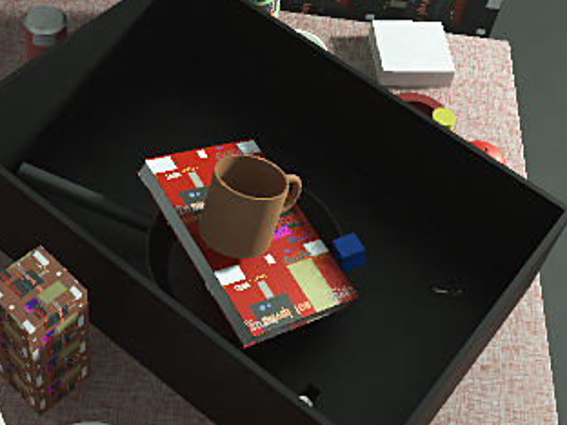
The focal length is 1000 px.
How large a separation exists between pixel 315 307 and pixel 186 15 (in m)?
0.486

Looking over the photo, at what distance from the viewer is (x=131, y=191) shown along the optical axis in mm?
1291

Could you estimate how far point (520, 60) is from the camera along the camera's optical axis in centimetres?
285.2

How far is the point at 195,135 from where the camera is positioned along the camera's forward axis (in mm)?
1357

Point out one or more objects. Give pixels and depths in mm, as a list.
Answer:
- book [257, 282]: 1103 mm
- box [39, 329]: 975 mm
- mug [240, 215]: 1049 mm

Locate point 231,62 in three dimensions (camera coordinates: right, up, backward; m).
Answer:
(-0.072, 0.207, -1.377)

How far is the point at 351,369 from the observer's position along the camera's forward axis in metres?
1.180

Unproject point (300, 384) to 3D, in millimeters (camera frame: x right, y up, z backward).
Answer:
(20, -195, -1162)

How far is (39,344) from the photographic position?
39.16 inches

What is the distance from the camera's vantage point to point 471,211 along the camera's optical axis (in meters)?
1.249

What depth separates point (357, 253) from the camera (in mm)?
1185

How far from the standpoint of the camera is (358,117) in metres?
1.275
